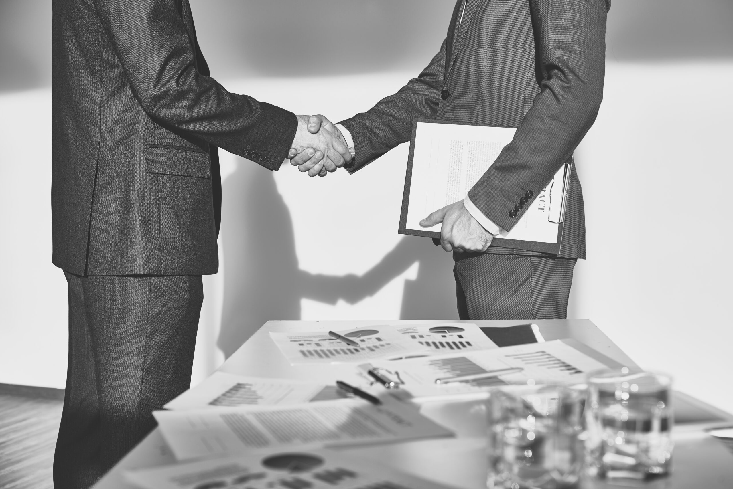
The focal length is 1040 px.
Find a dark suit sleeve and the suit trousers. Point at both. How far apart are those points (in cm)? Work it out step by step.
Dark suit sleeve: at (396, 114), depth: about 218.9 cm
Suit trousers: at (512, 286), depth: about 174.2 cm
Gap across the image: about 39.0 cm
Depth gap = 218.9 - 174.2 = 44.7 cm
Straight-line distance = sqrt(gap across the image^2 + depth gap^2) = sqrt(39.0^2 + 44.7^2) = 59.3 cm
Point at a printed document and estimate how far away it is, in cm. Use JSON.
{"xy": [292, 427], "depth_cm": 107.0}
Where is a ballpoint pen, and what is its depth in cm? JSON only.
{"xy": [479, 375], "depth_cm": 122.4}
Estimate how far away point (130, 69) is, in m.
1.737
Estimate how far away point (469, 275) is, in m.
1.789
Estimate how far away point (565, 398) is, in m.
0.945
